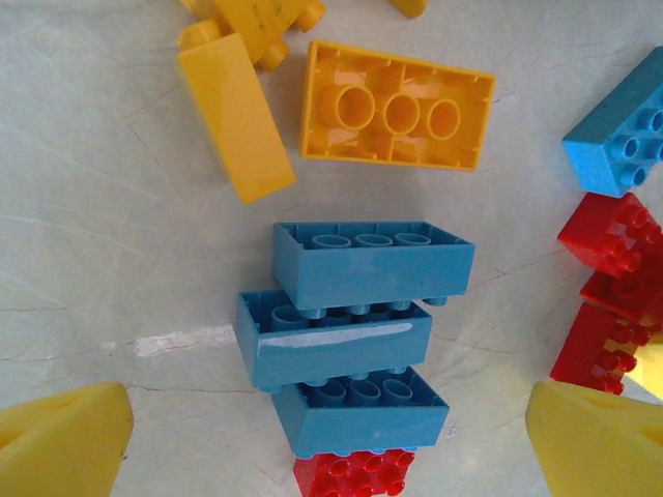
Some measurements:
In the camera's image, would moving the blue brick at x=329, y=418 straight to the left head it toward the blue lego at x=613, y=147?
No
If pixels are streamed from the bottom row upward, does the blue lego at x=613, y=147 arrive before the red lego at x=365, y=473?
No
If the blue lego at x=613, y=147 started tipping sideways toward the blue brick at x=329, y=418, which side of the blue lego at x=613, y=147, left or right as the camera sees it, would need a brace?
Left
